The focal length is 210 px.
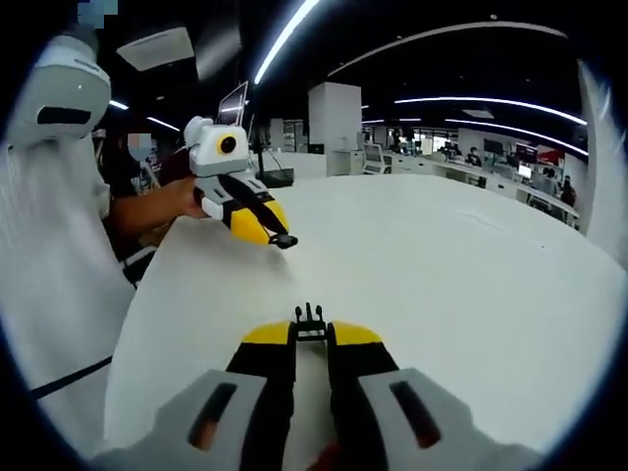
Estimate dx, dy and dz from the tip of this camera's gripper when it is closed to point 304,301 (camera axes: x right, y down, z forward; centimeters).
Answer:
(-1.8, 0.2, 3.8)

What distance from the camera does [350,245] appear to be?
254mm

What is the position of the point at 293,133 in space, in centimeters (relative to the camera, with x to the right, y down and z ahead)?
(-59.9, -305.9, 585.0)

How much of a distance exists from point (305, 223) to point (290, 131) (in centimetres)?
642.1

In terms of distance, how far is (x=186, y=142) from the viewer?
22.3 cm

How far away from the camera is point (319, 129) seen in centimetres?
466.4

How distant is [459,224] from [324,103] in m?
4.96

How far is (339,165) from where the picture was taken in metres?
4.69

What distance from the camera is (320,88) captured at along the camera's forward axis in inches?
166.85

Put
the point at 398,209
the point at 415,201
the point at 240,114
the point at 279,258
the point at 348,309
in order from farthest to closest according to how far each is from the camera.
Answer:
1. the point at 240,114
2. the point at 415,201
3. the point at 398,209
4. the point at 279,258
5. the point at 348,309

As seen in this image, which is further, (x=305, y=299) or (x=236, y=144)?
(x=236, y=144)

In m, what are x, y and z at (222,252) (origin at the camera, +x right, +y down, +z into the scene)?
(-0.114, 0.025, 0.241)

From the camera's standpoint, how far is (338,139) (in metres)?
4.53

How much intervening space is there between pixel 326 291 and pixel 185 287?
14.0cm

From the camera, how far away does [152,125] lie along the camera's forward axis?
13.303 feet

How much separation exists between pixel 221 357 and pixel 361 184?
58.4 cm

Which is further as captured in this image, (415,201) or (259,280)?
(415,201)

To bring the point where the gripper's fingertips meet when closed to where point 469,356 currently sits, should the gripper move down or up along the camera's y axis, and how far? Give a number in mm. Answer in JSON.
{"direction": "down", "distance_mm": 32}

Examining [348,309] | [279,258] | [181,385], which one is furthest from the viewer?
[279,258]

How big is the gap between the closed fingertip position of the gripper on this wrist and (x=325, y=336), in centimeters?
1.3

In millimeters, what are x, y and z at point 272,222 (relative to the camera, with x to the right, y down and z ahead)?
(-46, -12, 231)

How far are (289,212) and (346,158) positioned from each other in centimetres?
464.3

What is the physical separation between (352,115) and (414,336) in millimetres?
5311

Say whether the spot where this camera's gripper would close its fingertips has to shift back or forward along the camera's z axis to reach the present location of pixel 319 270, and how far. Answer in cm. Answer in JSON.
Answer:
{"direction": "forward", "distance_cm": 8.0}

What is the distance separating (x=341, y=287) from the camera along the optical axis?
0.18m

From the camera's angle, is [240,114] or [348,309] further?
[240,114]

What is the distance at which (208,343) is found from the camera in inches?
4.68
